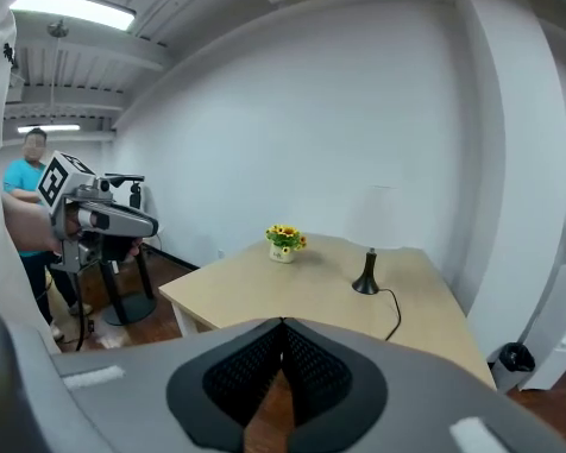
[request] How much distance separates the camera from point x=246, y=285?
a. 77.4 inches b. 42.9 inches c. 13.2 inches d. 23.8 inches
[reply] d
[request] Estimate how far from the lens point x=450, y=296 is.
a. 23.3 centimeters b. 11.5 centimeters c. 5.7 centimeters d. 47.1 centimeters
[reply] d
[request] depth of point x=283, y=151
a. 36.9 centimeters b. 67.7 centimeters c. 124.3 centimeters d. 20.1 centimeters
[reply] c
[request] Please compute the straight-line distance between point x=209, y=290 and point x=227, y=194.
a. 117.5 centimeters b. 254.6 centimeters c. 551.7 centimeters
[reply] a
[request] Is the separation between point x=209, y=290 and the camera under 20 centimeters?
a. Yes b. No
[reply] b
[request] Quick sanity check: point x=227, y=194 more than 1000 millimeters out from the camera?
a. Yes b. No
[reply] a
